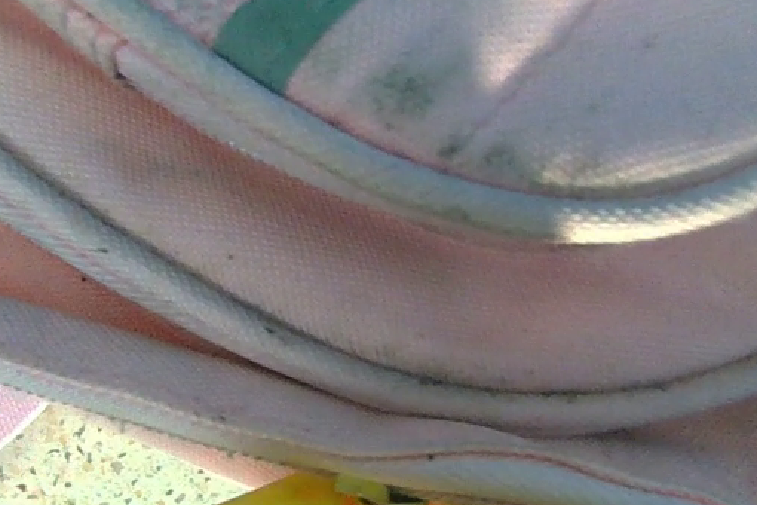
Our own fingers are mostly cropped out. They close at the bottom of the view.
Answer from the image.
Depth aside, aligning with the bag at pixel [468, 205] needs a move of 1 cm right and 5 cm up.
